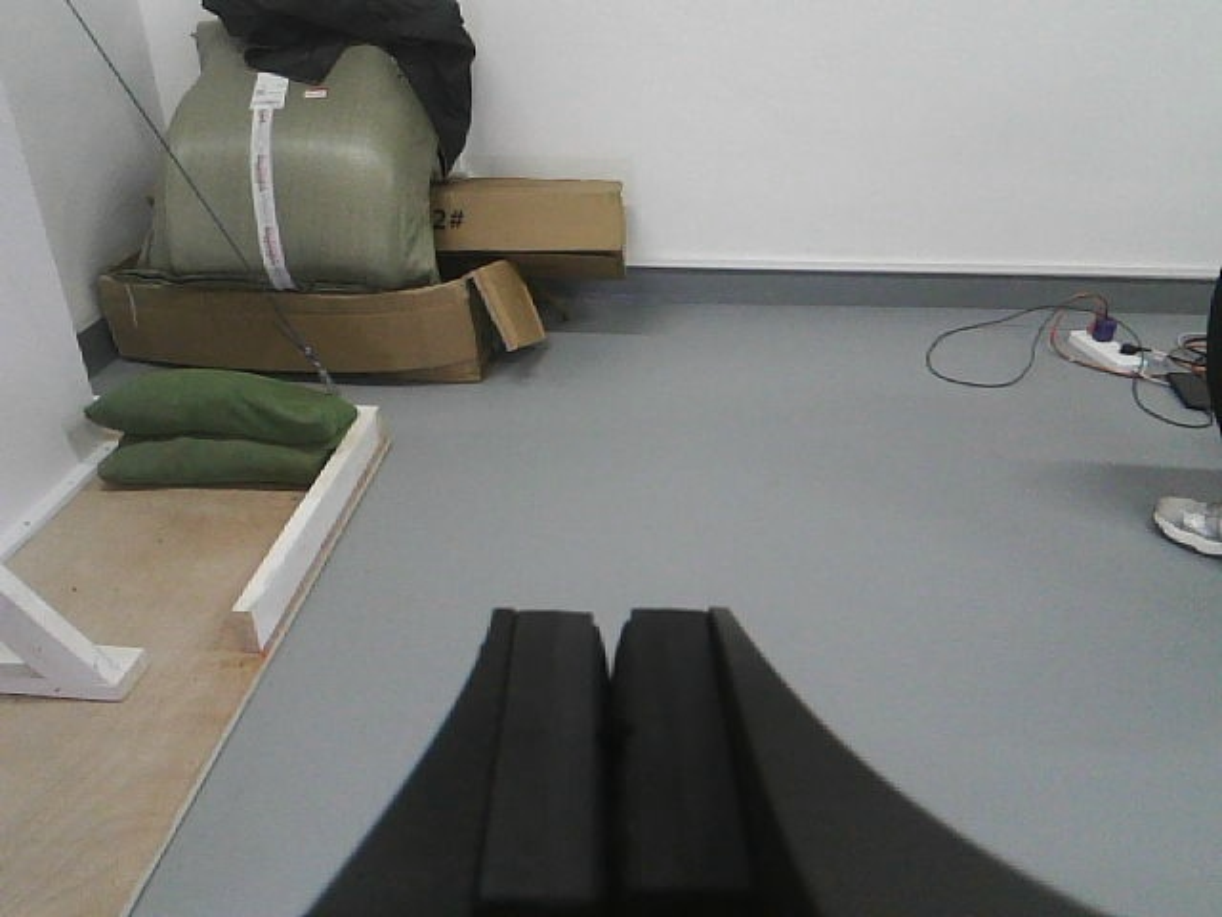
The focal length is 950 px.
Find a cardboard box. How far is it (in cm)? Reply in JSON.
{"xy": [440, 333], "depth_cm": 218.0}
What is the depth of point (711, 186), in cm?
256.2
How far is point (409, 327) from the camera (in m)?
2.159
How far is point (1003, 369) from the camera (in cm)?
233.0
